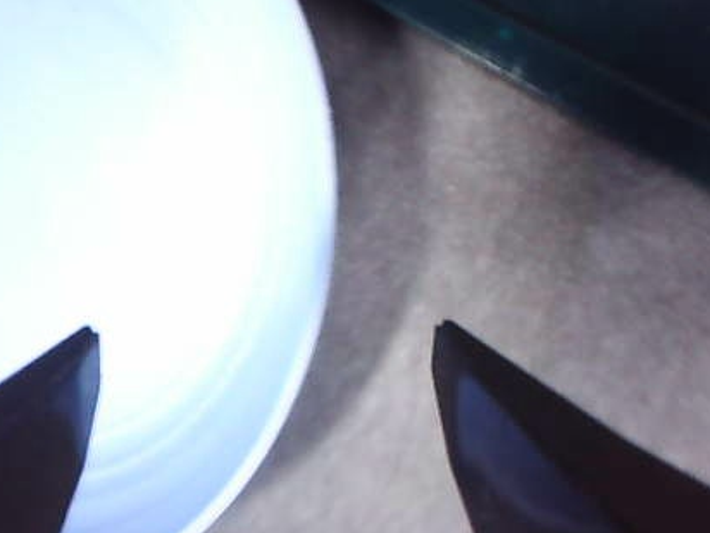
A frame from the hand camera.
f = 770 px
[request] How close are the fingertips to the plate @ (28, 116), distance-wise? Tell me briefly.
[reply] Distance from the fingertips to the plate: 13 centimeters.
